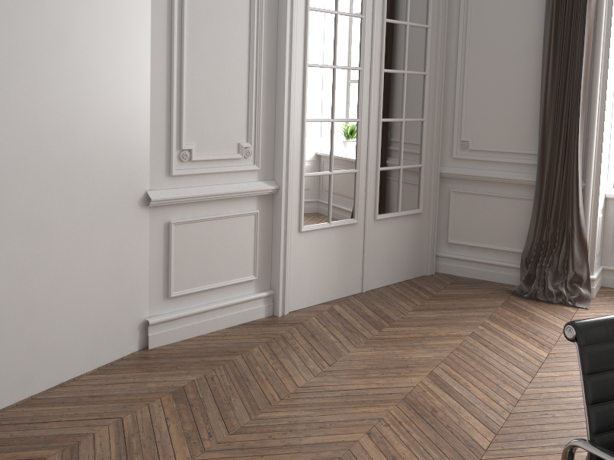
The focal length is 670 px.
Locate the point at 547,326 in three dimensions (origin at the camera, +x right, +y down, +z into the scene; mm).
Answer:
(1434, 571, 4069)

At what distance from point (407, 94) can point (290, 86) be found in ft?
3.67

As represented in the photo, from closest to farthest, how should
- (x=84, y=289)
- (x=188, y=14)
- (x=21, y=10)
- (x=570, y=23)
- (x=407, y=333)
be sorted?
(x=21, y=10), (x=84, y=289), (x=188, y=14), (x=407, y=333), (x=570, y=23)

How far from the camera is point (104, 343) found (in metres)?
3.33

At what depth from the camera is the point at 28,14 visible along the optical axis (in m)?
2.69

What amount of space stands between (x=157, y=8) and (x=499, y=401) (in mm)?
2462

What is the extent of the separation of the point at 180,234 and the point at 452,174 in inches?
90.1

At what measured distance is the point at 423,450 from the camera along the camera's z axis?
2.65 metres

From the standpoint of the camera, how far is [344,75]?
165 inches

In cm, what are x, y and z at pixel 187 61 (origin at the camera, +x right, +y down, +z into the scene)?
(-63, -88, 345)

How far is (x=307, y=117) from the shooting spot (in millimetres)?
4025

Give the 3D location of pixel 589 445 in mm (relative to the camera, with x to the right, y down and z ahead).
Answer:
(488, 371, 1199)

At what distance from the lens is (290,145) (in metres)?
3.93

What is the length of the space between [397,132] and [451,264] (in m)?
1.17

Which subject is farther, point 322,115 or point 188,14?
point 322,115

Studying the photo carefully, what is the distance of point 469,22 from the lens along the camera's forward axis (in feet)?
15.7

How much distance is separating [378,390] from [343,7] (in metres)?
2.31

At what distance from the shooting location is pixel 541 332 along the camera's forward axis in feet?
13.0

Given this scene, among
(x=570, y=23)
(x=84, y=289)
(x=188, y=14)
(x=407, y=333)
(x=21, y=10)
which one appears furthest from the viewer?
(x=570, y=23)

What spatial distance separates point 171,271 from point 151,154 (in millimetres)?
628

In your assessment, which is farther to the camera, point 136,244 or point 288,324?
point 288,324

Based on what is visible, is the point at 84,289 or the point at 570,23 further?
the point at 570,23

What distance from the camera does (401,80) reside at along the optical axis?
4.58 m
